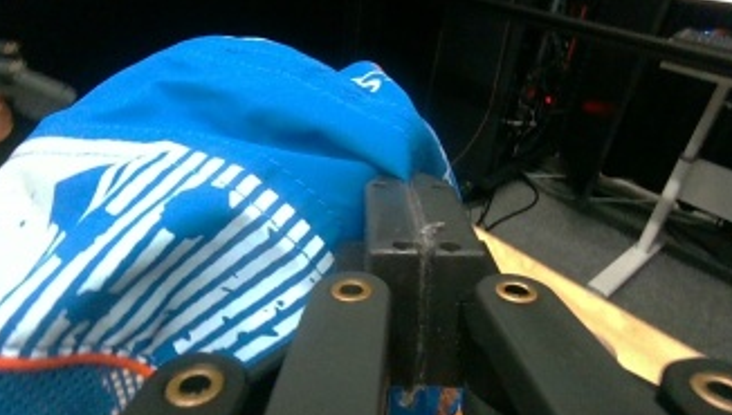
distance pixel (232, 171) to the blue cloth seen at (221, 173): 0.5 cm
Distance (pixel (387, 227), pixel (504, 382)): 3.4 cm
depth to the blue cloth seen at (221, 173): 10.1 cm
pixel (504, 382) camera depth: 6.4 cm
sensor-to-pixel (261, 243) distance: 9.5 cm
distance pixel (474, 122) to pixel (726, 28): 74.7 cm
